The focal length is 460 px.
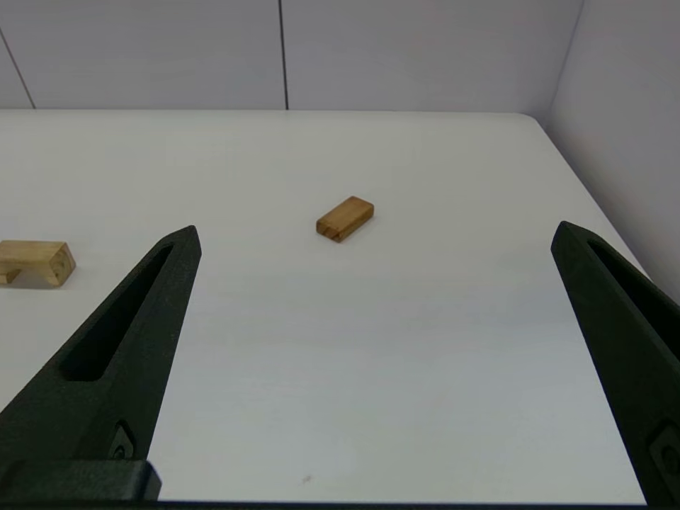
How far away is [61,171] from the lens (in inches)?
21.55

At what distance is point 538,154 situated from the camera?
1.867 ft

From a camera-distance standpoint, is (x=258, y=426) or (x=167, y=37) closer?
(x=258, y=426)

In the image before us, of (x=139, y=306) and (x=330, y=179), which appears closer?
(x=139, y=306)

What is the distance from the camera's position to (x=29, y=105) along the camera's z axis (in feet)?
2.297

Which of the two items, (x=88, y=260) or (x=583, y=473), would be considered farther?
(x=88, y=260)

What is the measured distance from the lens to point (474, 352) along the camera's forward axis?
331 millimetres

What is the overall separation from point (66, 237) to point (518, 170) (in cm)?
49.3

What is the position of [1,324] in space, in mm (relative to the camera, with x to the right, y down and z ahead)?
(-269, 55, 355)

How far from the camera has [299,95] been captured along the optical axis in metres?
0.672

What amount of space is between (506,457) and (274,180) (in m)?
0.370

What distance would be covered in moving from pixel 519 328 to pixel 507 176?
0.780 ft

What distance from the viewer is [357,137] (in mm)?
610

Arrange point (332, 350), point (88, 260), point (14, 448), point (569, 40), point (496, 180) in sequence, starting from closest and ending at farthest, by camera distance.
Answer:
point (14, 448) < point (332, 350) < point (88, 260) < point (496, 180) < point (569, 40)

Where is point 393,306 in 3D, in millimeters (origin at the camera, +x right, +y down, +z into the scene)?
(43, 41, 367)

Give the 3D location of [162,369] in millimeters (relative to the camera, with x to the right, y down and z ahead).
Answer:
(-36, 23, 92)

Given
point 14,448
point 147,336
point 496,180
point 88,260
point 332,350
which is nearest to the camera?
point 14,448

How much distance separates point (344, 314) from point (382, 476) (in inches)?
5.09

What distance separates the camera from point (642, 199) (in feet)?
1.497

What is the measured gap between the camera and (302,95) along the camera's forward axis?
670mm

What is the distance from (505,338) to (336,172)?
282mm

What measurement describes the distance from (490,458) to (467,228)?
23.4 cm

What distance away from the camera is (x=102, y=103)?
0.691m
